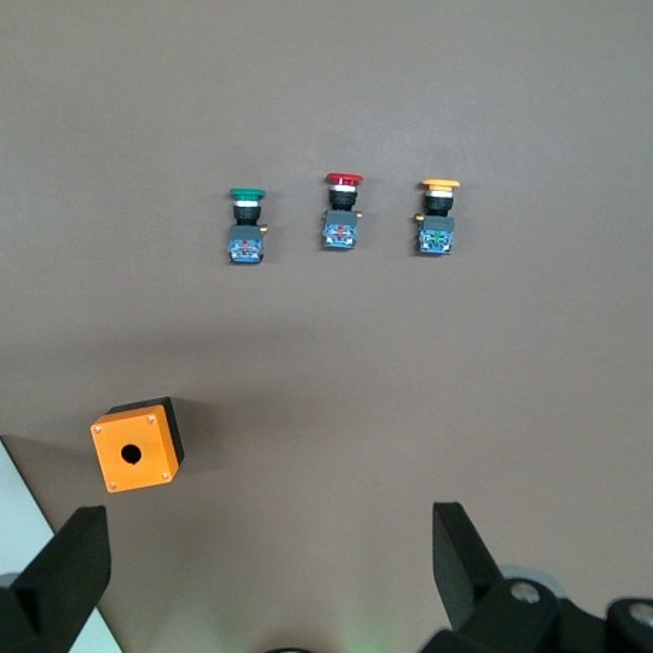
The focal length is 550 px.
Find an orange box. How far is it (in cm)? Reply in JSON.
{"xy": [137, 438], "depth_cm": 58.1}
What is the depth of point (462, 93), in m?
0.583
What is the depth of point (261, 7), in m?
0.572
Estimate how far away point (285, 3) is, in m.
0.571
